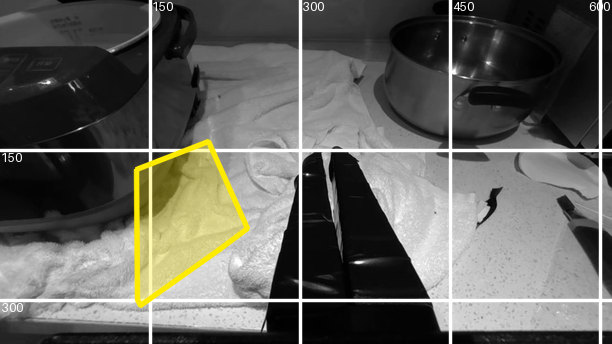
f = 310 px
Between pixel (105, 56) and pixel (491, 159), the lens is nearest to pixel (105, 56).
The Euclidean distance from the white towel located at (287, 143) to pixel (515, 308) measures 32.8 cm.
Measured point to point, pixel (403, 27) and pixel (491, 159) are 27.2 cm apart.
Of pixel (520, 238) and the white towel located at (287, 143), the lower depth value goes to pixel (520, 238).
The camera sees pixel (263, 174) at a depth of 41.4 cm.
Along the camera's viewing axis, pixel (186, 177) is 42.3 cm out.
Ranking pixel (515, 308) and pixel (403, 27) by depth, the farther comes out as pixel (403, 27).
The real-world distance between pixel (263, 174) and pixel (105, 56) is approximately 21.2 cm.
